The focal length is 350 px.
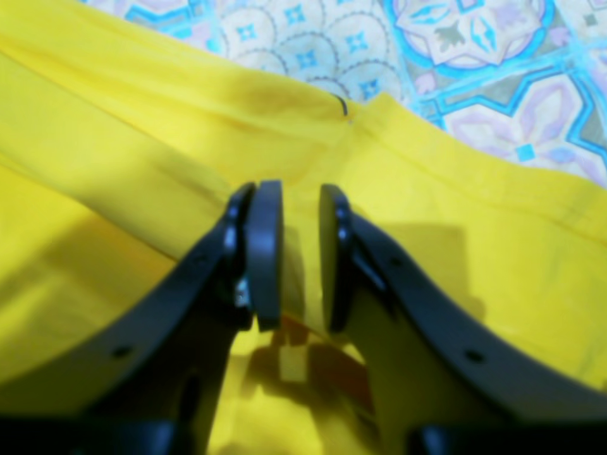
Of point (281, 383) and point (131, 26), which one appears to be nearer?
point (281, 383)

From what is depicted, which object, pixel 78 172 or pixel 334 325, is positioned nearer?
pixel 334 325

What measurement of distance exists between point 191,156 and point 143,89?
4.7 cm

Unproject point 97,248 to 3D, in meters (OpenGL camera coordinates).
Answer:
(-0.102, -0.010, -0.168)

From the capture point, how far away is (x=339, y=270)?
9.0 cm

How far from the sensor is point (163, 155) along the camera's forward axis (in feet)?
0.53

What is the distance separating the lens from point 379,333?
0.08 metres

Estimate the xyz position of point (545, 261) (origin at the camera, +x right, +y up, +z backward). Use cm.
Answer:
(11.5, -1.6, -16.7)

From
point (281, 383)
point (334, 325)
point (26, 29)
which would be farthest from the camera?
point (26, 29)

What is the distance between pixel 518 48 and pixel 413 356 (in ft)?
0.62

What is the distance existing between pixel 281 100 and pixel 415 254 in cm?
10.5

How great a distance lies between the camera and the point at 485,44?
0.605ft

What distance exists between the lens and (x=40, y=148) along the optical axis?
0.531 ft

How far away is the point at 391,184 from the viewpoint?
0.575 feet

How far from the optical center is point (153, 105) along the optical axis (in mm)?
186

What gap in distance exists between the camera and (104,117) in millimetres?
174

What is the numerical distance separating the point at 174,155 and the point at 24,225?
9.1 centimetres
